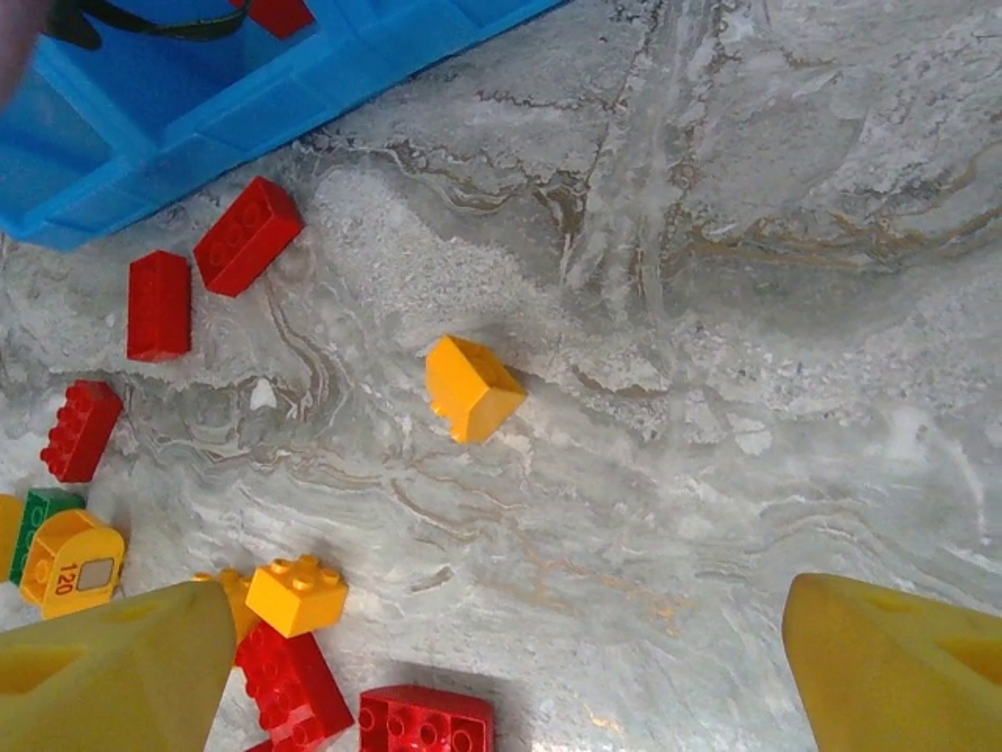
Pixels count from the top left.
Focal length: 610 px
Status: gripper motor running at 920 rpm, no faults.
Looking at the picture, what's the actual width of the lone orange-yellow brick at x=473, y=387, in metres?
0.043

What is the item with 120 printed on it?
It looks like a yellow toy building block with a rounded top.

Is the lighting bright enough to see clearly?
Yes, the scene is lit well enough to make things out clearly.

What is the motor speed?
The gripper motor is running at 920 rpm.

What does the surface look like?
It is a grey, marbled, stone-like surface with brownish veins.

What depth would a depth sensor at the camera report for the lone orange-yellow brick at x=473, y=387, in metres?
0.236

